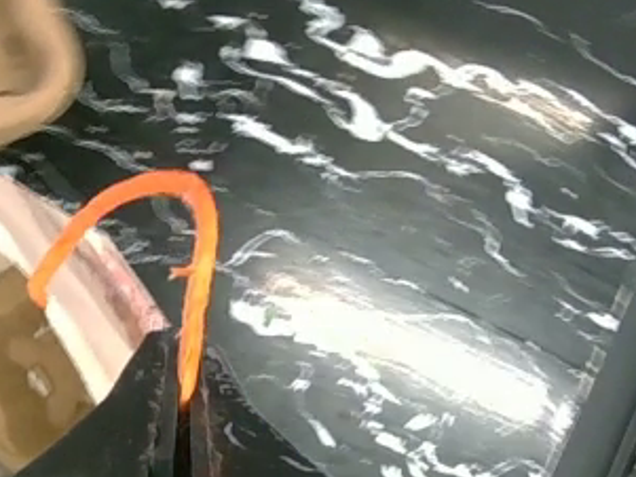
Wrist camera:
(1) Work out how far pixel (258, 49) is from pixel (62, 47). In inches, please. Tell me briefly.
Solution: Estimated: 5.1 inches.
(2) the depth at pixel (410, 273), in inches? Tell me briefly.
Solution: Roughly 19.5 inches from the viewpoint.
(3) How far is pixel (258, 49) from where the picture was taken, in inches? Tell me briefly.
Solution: Close to 19.8 inches.
